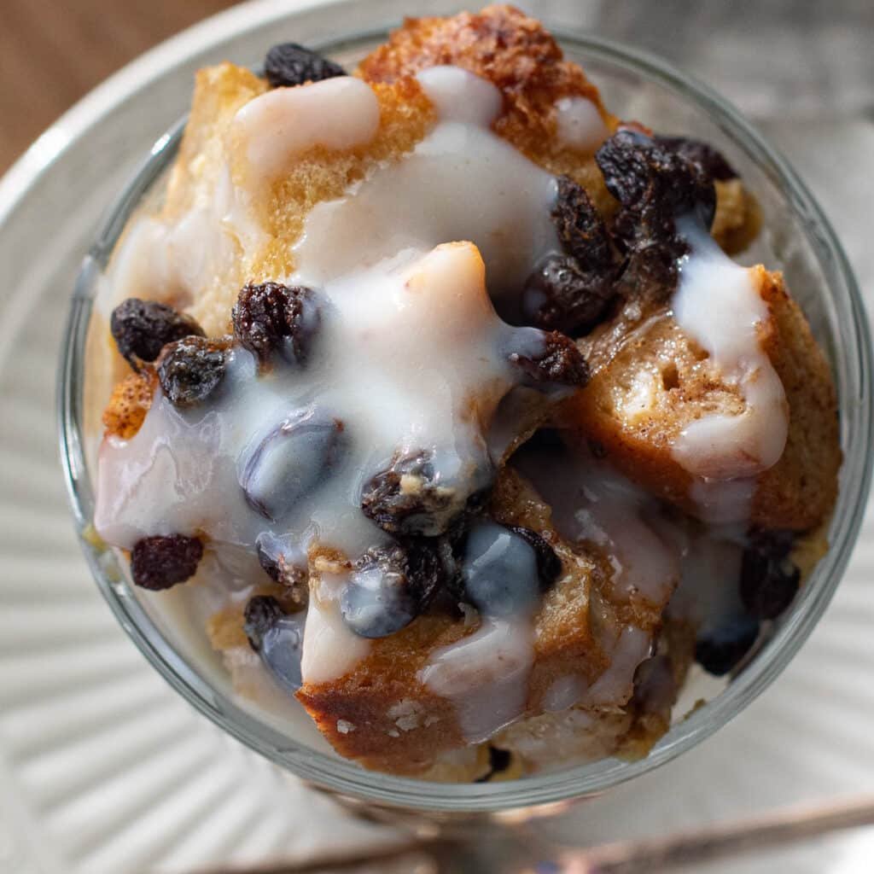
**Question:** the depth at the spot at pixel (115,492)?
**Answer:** 18.6 centimeters

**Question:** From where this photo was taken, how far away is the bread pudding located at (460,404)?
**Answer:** 17.2 centimeters

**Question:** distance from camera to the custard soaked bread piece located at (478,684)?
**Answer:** 17.4 centimeters

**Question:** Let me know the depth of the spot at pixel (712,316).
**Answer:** 18.1 centimeters

